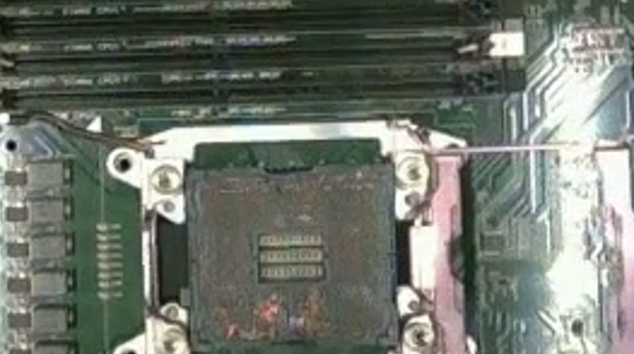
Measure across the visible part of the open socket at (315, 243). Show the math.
Actual span ≈ 8.9 cm
Edges: (142, 248), (458, 240)
Span in pixels = √((458 − 142)² + (248 − 240)²) = 316 px
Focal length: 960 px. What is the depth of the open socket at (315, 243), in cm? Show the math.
Depth = focal length × actual span / span in pixels = 960 × 8.9 / 316 = 27.0 cm
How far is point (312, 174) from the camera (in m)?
0.273
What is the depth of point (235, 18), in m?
0.276
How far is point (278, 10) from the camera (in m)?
0.276
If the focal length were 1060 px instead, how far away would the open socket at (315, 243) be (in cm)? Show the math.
Depth = focal length × actual span / span in pixels = 1060 × 8.9 / 316 = 29.9 cm
